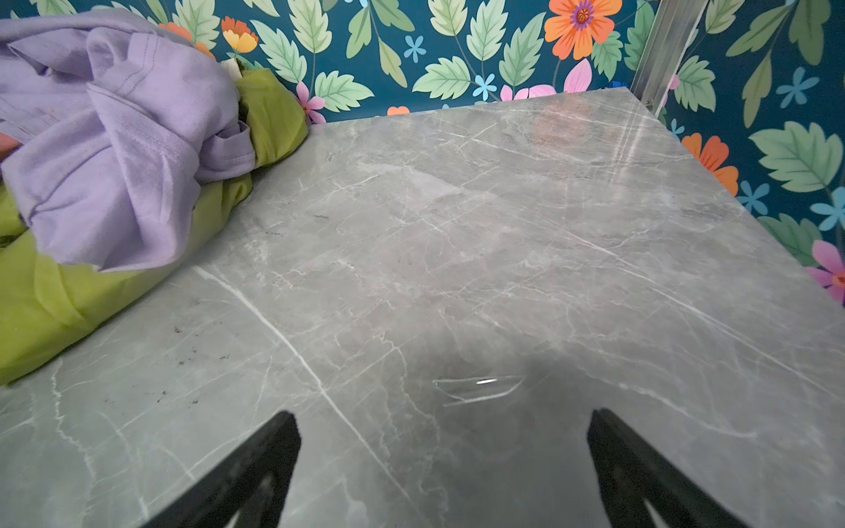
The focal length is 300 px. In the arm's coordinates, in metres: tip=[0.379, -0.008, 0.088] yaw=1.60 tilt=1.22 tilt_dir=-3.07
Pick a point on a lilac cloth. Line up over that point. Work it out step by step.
Lilac cloth: at (119, 105)
Spot straight below the gripper: (454, 470)
Gap right in the image ~ -0.225 m
Gap up in the image ~ 0.189 m
Image right, in the arm's axes = (cos(yaw), sin(yaw)) = (cos(1.60), sin(1.60)) = (-0.029, 1.000)
Image up, in the arm's axes = (-sin(yaw), cos(yaw)) = (-1.000, -0.029)
Move = gap right * image right + gap up * image up = -0.225 * (-0.029, 1.000) + 0.189 * (-1.000, -0.029) = (-0.182, -0.230) m
New position = tip + move = (0.379, -0.008) + (-0.182, -0.230) = (0.197, -0.238) m
Length of the move = sqrt((-0.182)**2 + (-0.230)**2) = 0.293 m
Lined up before moving (within 0.02 m)? 0.293 >= 0.02, so no
